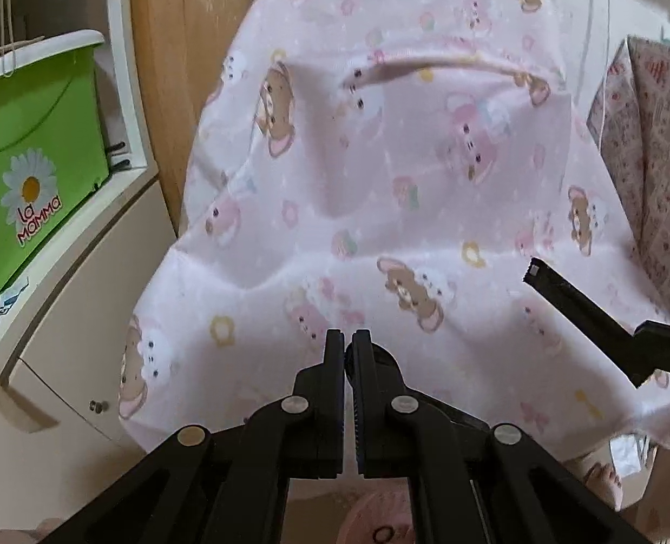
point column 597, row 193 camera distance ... 0.319 m.
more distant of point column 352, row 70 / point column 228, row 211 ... Point column 228, row 211.
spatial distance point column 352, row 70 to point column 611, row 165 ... 0.485 m.
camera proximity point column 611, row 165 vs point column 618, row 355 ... Point column 618, row 355.
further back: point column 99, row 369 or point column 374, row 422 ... Point column 99, row 369.
